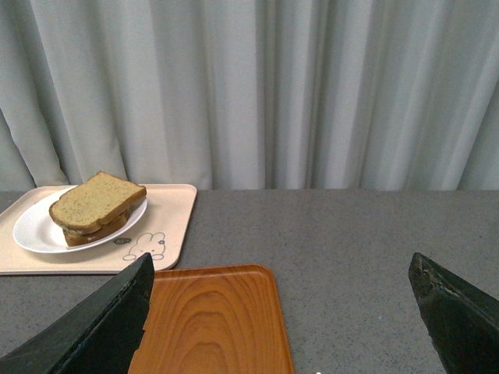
[INFO] claw alignment to the wood-grain tray at pixel <215, 321>: 2.1 in left and 11.1 in down
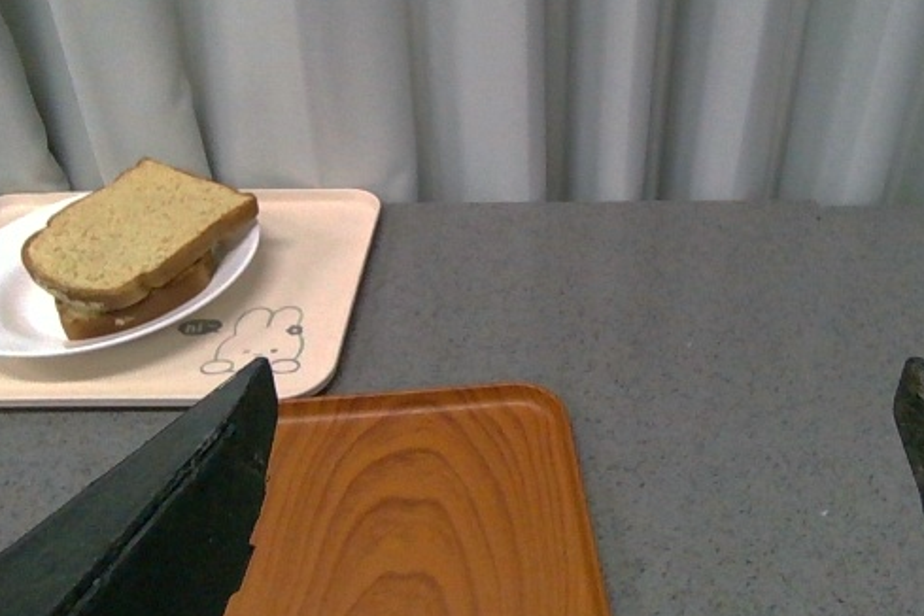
[INFO] claw alignment to the wood-grain tray at pixel <426, 528>: 2.1 in left and 11.1 in down
